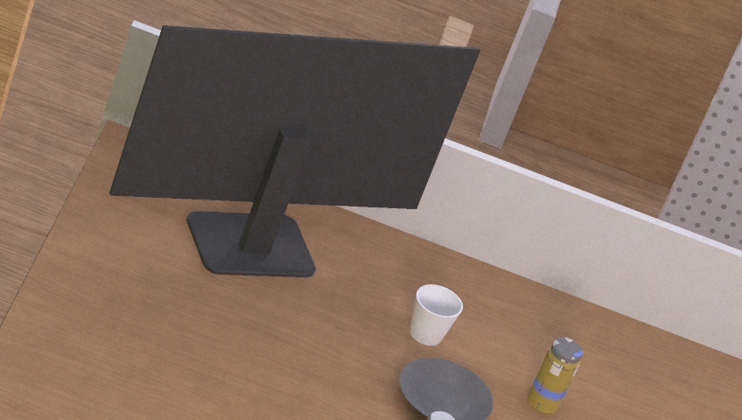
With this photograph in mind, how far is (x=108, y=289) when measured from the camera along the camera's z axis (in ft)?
16.333

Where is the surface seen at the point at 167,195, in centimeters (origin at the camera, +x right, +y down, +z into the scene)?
(-36.4, -2.6, 504.9)

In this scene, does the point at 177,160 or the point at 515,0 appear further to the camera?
the point at 515,0

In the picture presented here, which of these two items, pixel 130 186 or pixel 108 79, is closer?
pixel 130 186

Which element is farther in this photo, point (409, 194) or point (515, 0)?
point (515, 0)

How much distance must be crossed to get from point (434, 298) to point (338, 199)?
25.4 cm

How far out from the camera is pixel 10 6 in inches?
203.94

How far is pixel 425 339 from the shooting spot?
5119 millimetres

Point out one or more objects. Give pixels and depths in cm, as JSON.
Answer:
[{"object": "jar", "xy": [555, 375], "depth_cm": 501.9}, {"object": "cup", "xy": [434, 313], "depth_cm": 507.2}]

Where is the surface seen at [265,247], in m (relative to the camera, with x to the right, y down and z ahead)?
(-0.193, 0.068, 5.169)

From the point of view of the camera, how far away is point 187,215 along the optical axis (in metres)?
5.200

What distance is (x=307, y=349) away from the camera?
16.455 feet

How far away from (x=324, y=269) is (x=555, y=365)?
49.0 centimetres

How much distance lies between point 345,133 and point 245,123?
196 millimetres

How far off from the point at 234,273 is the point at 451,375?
43.5 centimetres

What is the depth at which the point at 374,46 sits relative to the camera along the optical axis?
16.288 ft

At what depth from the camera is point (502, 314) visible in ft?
17.292

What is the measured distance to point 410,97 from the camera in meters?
5.070
